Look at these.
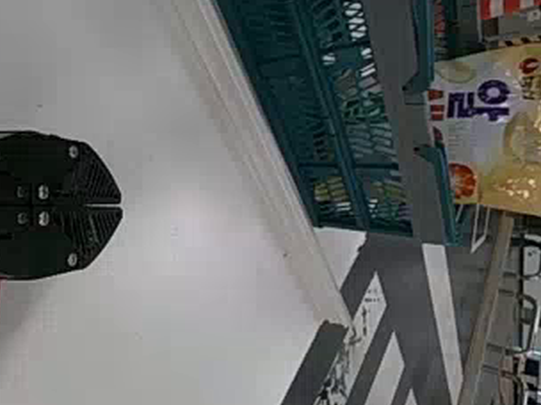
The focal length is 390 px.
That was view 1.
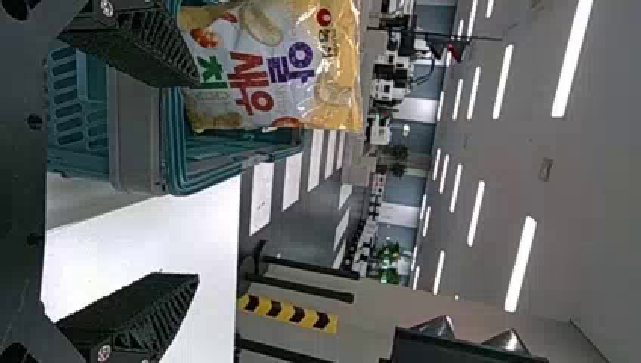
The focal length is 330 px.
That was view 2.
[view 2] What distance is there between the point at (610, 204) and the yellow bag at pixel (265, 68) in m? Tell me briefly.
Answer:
3.161 metres or so.
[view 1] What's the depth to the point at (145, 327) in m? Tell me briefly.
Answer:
Close to 0.292 metres.
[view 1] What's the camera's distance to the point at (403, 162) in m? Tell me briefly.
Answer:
0.344 metres.
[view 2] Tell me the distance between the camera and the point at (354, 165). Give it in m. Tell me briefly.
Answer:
Depth: 6.939 metres.
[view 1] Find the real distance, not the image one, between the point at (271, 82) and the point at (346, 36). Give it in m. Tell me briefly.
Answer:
It comes to 0.085 metres.
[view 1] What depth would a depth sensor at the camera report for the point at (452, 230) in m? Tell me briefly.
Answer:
Around 0.375 metres.
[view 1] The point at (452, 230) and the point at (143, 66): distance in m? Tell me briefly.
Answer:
That's roughly 0.308 metres.
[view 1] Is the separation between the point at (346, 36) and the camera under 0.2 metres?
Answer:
Nope
